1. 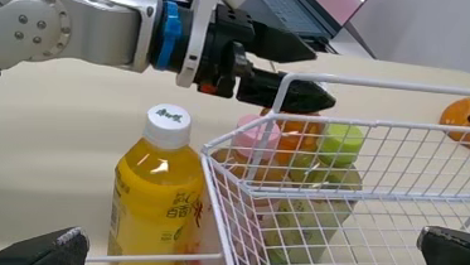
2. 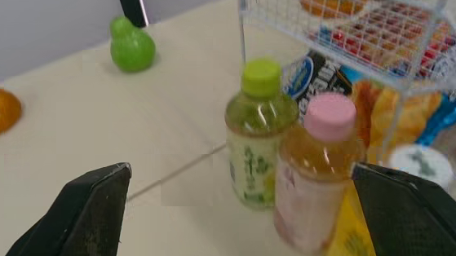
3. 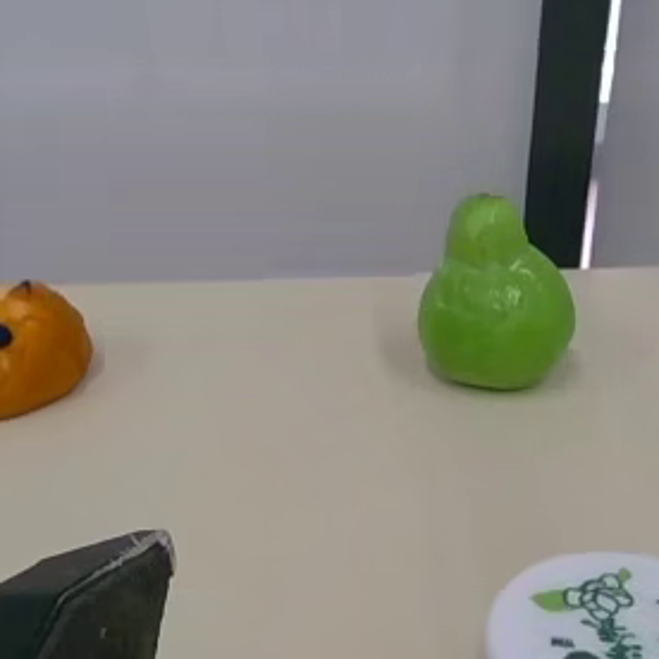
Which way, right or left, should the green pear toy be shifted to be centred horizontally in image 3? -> Left
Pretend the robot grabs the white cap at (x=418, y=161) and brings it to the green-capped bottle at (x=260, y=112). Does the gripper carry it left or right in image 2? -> Left
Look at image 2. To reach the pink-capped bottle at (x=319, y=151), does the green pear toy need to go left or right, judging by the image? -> Right
